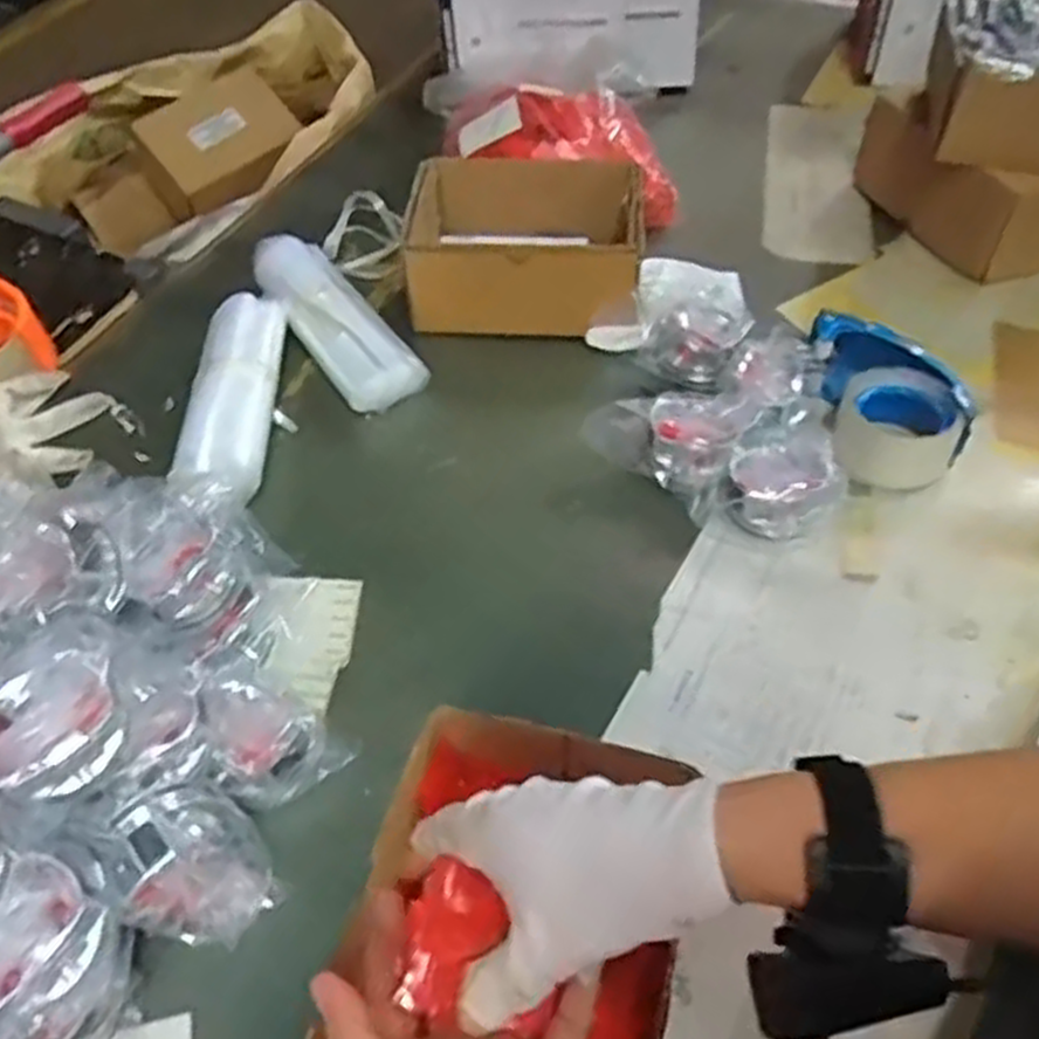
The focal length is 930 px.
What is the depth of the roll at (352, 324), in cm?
81.5
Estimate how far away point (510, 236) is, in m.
0.793
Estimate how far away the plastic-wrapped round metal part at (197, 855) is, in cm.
51.4
